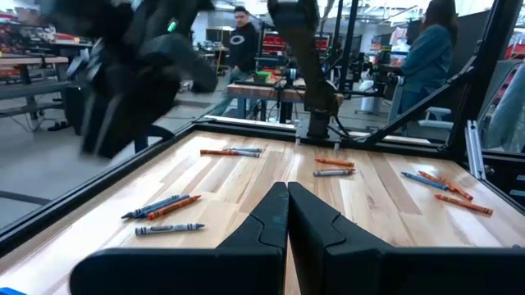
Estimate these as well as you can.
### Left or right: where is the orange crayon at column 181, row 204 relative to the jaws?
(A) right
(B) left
B

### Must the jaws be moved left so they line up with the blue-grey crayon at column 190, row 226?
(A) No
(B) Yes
B

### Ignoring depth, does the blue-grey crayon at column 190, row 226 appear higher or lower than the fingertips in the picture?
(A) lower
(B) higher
A

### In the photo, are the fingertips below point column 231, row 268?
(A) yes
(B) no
B

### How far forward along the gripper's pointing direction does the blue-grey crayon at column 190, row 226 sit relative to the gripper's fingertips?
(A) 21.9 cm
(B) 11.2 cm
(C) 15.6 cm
A

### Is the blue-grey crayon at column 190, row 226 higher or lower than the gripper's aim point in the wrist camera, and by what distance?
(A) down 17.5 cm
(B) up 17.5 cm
A

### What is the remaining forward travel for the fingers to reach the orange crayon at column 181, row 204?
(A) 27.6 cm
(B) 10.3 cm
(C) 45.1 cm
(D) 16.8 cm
A

